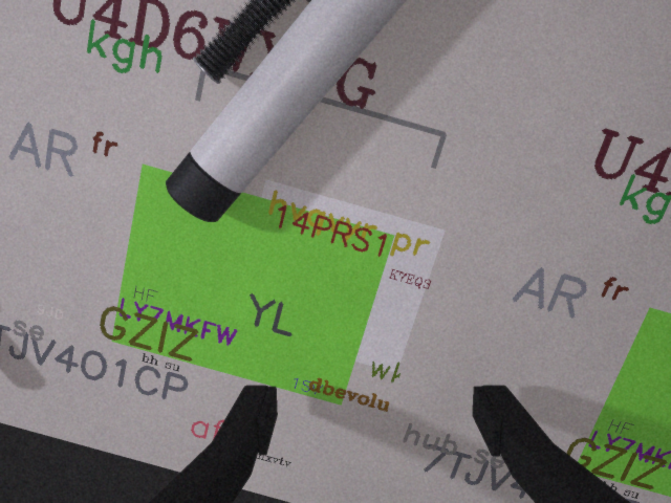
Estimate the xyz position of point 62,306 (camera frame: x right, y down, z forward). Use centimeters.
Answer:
(-9.5, 1.9, 15.8)

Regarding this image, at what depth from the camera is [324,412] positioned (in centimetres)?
16.2

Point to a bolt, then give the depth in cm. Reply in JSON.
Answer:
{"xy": [238, 37], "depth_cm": 12.5}

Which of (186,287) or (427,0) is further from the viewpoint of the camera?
(186,287)

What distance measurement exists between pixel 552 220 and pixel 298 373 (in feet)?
0.320

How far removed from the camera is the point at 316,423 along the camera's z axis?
0.163m

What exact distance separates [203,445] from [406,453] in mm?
74

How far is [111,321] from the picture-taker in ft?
0.520

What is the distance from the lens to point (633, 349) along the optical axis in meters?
0.151

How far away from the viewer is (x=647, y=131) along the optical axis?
0.136 meters

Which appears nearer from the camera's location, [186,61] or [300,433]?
[186,61]

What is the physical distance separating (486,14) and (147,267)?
0.132 meters

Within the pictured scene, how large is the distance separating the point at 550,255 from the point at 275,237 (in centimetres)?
8.9

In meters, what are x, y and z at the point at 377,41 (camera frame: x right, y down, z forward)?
(0.012, -0.062, 0.134)

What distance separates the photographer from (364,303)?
0.152m

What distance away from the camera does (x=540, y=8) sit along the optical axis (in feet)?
0.427

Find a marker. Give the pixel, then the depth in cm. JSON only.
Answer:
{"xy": [275, 102], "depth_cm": 12.1}

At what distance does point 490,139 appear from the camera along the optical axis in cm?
13.9
